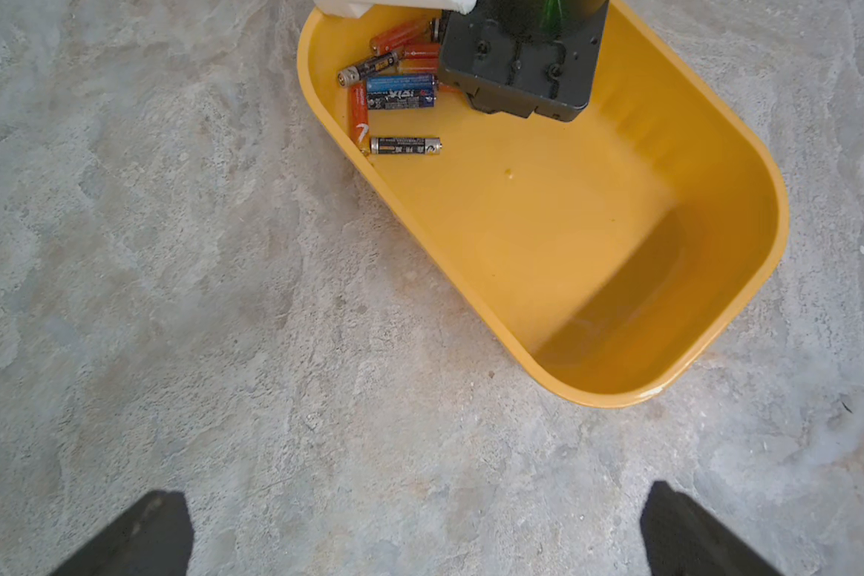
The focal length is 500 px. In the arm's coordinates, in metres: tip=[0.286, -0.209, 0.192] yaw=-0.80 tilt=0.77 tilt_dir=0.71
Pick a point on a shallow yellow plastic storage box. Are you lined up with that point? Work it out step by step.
Shallow yellow plastic storage box: at (604, 231)
Going straight down, the gripper lands at: (404, 427)
Error right in the image ≈ 0.120 m
Error up in the image ≈ 0.102 m
Image right, in the arm's axes = (cos(yaw), sin(yaw)) = (cos(-0.80), sin(-0.80)) = (0.697, -0.717)
Image up, in the arm's axes = (-sin(yaw), cos(yaw)) = (0.717, 0.697)
Move = error right × image right + error up × image up = 0.120 × (0.697, -0.717) + 0.102 × (0.717, 0.697) = (0.157, -0.015) m
Goal = tip + move = (0.286, -0.209) + (0.157, -0.015) = (0.443, -0.224) m
Distance to move = √(0.157² + (-0.015)²) = 0.158 m
Lined up (within 0.02 m)? 0.158 ≥ 0.02, so no
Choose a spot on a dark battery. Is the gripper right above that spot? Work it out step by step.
Dark battery: at (381, 144)
Going straight down, the gripper lands at: (404, 427)
Error right in the image ≈ -0.015 m
Error up in the image ≈ 0.150 m
Image right, in the arm's axes = (cos(yaw), sin(yaw)) = (cos(-0.80), sin(-0.80)) = (0.697, -0.717)
Image up, in the arm's axes = (-sin(yaw), cos(yaw)) = (0.717, 0.697)
Move = error right × image right + error up × image up = -0.015 × (0.697, -0.717) + 0.150 × (0.717, 0.697) = (0.097, 0.115) m
Goal = tip + move = (0.286, -0.209) + (0.097, 0.115) = (0.383, -0.094) m
Distance to move = √(0.097² + 0.115²) = 0.150 m
Lined up (within 0.02 m)? 0.150 ≥ 0.02, so no
